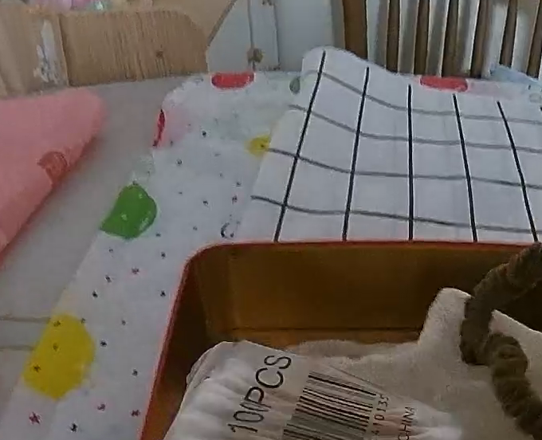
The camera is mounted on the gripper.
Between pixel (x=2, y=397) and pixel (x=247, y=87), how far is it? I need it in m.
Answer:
0.337m.
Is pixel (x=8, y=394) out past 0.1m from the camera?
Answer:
Yes.
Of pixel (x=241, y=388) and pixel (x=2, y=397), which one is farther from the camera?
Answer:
Pixel (x=2, y=397).
